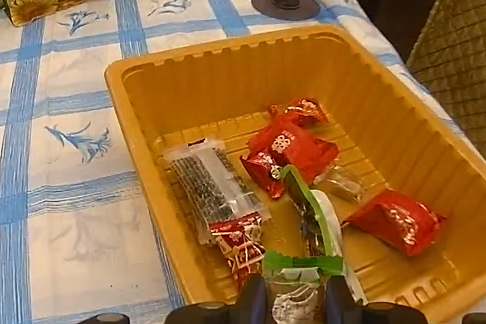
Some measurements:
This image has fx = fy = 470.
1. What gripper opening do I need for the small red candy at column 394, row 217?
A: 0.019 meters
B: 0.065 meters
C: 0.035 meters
C
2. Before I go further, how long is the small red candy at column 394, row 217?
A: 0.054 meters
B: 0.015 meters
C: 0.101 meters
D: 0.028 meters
A
